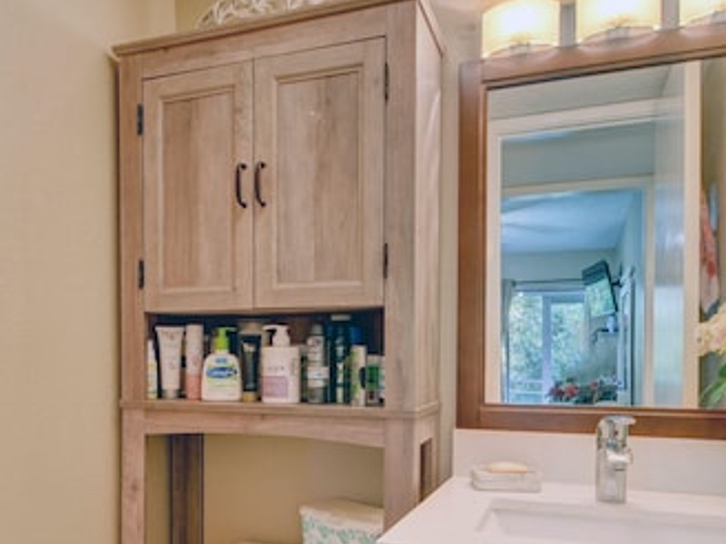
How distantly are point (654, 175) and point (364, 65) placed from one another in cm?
72

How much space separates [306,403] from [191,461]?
21.9 inches

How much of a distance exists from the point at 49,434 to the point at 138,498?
1.02ft

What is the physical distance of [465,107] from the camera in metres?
1.60

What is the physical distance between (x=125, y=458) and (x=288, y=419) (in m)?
0.49

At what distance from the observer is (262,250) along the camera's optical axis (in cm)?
148

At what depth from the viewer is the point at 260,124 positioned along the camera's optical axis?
151 cm

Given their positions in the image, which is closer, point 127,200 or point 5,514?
point 5,514

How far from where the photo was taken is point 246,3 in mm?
1848

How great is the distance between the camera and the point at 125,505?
1.55 metres

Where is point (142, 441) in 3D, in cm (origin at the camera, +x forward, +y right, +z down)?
(157, -58, 45)

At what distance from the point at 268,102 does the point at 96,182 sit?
19.3 inches

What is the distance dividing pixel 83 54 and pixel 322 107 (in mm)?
628

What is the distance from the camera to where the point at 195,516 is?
1781mm

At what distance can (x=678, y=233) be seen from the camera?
56.5 inches

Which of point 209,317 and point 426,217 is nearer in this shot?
point 426,217

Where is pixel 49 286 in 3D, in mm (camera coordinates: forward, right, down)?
(1404, -722, 38)

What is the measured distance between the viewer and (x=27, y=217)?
1361 millimetres

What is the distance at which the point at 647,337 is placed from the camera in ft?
4.71

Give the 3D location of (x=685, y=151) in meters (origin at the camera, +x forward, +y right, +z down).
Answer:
(1.45, 0.73, -0.27)
